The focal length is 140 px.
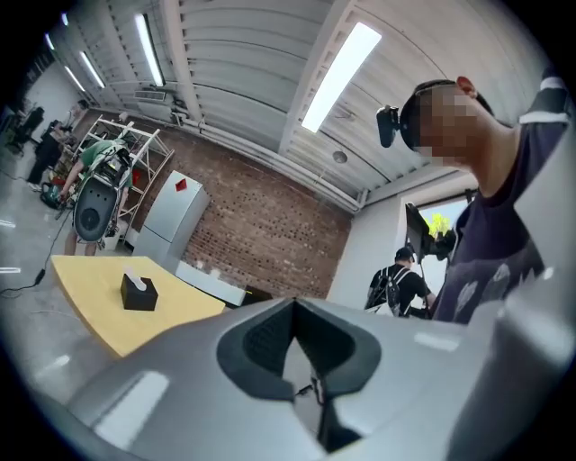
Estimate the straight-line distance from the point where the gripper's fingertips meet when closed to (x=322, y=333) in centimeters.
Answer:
4.0

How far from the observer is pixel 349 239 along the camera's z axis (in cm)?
258.9

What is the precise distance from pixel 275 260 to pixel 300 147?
1957 millimetres

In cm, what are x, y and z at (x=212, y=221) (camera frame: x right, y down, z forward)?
(-129.3, -12.3, 202.7)

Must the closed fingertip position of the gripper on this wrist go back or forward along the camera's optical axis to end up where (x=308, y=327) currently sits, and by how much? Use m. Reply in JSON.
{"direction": "back", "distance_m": 0.026}

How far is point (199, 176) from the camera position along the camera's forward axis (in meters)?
2.020

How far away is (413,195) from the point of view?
5.084ft

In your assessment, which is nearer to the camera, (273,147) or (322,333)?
(322,333)

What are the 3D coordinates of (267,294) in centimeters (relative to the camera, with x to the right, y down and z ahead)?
(-37.5, 100.8, 194.8)

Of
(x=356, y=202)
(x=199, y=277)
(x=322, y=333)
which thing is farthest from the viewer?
(x=356, y=202)

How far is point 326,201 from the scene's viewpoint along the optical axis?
2.631 meters

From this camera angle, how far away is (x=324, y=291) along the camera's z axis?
239.1cm

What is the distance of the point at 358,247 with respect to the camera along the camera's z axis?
224.2 centimetres

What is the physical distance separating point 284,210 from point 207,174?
60.39 inches

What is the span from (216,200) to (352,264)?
8.389ft

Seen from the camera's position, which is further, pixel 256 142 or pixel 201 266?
pixel 256 142

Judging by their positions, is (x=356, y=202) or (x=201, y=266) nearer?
(x=201, y=266)

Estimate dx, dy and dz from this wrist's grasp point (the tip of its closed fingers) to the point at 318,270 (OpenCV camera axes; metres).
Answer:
(0.469, 0.703, 2.297)

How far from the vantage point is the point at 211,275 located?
1913 millimetres

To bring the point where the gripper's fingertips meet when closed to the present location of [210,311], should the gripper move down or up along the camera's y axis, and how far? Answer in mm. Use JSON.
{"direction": "down", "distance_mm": 352}

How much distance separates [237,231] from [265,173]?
117.1 cm

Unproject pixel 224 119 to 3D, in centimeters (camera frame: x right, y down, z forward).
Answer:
(-123.6, -201.9, 192.4)

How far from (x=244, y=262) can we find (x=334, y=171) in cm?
222.5

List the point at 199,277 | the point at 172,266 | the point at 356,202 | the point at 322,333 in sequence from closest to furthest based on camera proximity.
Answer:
the point at 322,333 → the point at 172,266 → the point at 199,277 → the point at 356,202

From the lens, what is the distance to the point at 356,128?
4.487ft

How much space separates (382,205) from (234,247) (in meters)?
2.576

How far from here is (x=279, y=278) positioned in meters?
2.205
